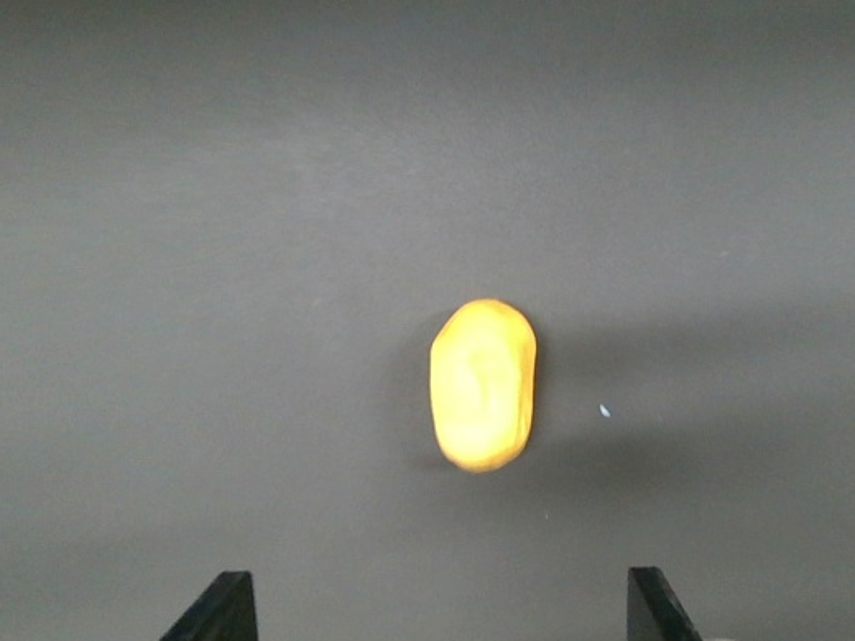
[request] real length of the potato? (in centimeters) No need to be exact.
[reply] 9
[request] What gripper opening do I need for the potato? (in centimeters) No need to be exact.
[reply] 6
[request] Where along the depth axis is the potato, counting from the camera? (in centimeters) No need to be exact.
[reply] 33
